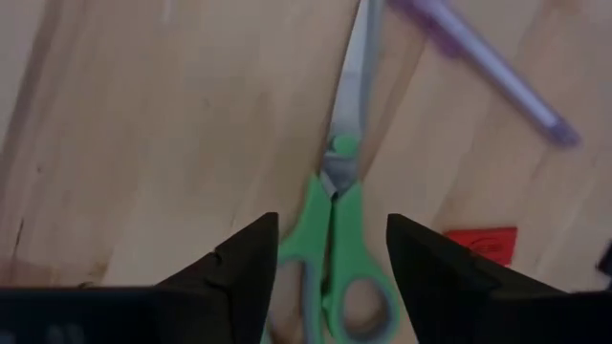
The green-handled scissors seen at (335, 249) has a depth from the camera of 14.7cm.
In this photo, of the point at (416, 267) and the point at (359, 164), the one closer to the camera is the point at (416, 267).
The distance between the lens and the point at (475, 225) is 17.3cm.
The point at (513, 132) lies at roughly 16.5cm from the camera.
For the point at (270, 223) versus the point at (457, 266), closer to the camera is the point at (457, 266).
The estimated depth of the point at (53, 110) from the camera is 11.4cm.
